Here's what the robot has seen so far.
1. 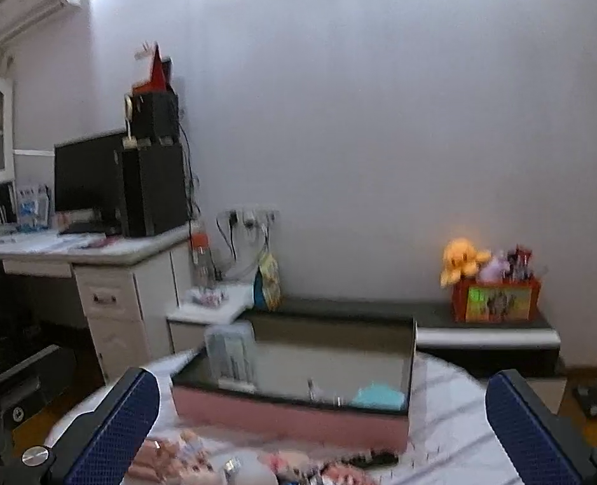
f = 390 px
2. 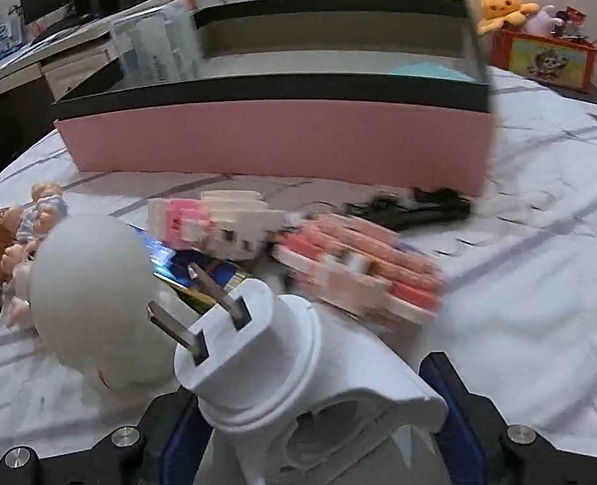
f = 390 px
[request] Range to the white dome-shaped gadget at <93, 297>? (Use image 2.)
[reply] Approx. 0.09 m.
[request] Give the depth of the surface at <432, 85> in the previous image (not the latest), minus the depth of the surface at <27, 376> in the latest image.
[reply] 1.23 m.
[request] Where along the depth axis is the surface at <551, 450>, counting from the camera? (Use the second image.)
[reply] Approx. 0.06 m.
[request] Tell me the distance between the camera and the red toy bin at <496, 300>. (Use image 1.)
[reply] Approx. 1.25 m.
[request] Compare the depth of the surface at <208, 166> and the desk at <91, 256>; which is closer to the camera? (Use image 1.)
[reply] The desk at <91, 256>.
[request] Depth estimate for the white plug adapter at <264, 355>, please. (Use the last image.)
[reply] Approx. 0.07 m.
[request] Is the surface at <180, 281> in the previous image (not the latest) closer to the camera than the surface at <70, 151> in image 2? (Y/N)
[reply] N.
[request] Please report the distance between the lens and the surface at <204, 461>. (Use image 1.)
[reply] Approx. 0.31 m.
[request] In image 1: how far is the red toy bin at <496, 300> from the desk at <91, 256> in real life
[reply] Approx. 1.44 m.
